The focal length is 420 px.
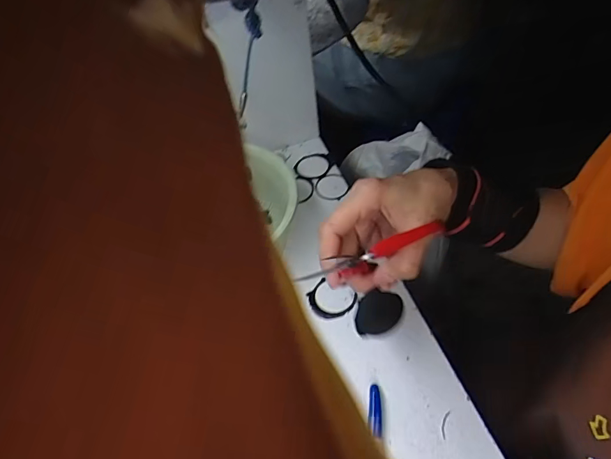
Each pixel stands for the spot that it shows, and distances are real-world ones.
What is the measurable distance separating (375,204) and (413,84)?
0.775 meters

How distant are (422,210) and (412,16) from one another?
0.767m

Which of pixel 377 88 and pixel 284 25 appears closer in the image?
pixel 284 25

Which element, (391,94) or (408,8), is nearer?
(408,8)

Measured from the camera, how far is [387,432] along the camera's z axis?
0.347 metres

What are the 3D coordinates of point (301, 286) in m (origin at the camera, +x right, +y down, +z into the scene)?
(-0.004, 0.060, 0.449)

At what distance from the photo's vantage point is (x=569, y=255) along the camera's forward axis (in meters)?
0.388

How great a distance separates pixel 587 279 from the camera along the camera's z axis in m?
0.386

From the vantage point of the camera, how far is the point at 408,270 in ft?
0.964

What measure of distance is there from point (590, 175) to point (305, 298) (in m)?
0.279

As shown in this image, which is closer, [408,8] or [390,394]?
[390,394]

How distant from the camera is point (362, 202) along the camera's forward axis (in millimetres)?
295

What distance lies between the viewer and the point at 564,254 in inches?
15.41

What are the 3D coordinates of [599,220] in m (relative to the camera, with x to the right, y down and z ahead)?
(0.254, -0.007, 0.364)

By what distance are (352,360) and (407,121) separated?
2.691ft

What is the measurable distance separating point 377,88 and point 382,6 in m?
0.173

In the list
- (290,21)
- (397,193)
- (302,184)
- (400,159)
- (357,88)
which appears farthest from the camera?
(357,88)

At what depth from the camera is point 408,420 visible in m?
0.352

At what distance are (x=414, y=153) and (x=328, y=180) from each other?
10.16 inches

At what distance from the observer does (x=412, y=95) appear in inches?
39.63

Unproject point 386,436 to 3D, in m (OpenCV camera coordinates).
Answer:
(0.066, 0.170, 0.346)

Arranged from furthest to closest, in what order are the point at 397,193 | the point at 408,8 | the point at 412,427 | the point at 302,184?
the point at 408,8 → the point at 302,184 → the point at 412,427 → the point at 397,193

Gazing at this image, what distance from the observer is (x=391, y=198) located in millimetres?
300
